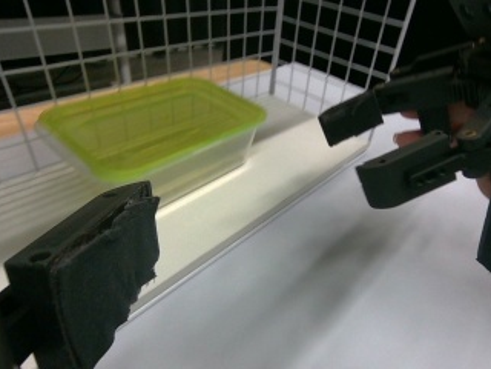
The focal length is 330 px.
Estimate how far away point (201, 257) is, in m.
0.226
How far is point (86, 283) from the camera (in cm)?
6.1
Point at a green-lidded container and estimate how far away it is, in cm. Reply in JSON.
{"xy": [166, 132], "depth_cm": 31.8}
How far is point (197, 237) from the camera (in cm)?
23.6
